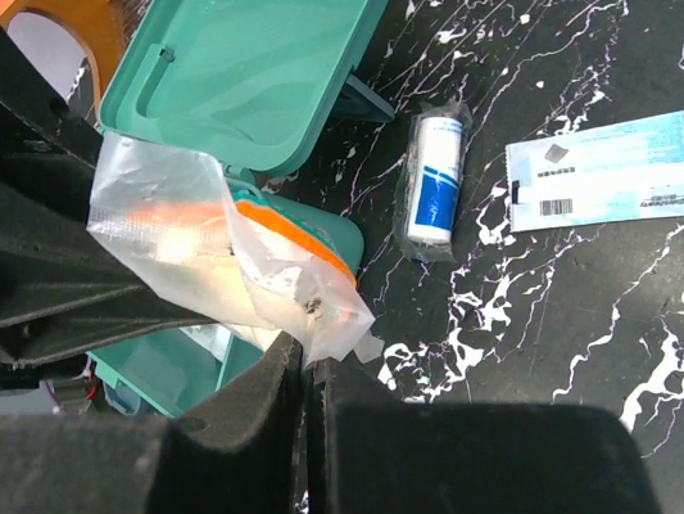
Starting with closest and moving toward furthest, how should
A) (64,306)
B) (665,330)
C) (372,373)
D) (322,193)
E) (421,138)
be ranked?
(64,306) → (665,330) → (421,138) → (372,373) → (322,193)

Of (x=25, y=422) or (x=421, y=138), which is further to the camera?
(x=421, y=138)

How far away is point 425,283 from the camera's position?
1.192 feet

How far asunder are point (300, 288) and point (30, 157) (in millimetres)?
89

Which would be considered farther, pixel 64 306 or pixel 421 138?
pixel 421 138

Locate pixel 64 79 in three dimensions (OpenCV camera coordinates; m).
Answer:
(-0.366, -0.234, 0.662)

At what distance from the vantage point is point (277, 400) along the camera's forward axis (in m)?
0.083

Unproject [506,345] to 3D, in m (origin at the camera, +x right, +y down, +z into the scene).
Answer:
(0.107, 0.057, 0.329)

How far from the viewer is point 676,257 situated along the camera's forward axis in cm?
28.3

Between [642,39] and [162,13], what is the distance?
0.356 meters

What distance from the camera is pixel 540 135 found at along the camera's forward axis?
0.330m

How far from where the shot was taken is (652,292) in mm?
287

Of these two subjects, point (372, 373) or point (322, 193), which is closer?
point (372, 373)

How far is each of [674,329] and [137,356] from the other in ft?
1.182

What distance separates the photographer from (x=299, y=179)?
1.428 ft

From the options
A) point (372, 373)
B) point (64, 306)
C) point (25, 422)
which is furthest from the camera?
point (372, 373)

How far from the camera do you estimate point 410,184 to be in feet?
1.130

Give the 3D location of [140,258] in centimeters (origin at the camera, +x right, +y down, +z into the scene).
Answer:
(-5.5, 0.1, 13.7)

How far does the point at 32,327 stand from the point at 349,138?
0.958ft

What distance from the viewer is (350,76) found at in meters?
0.315

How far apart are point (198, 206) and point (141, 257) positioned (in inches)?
0.95

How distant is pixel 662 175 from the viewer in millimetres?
287

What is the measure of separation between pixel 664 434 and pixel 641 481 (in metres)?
0.306
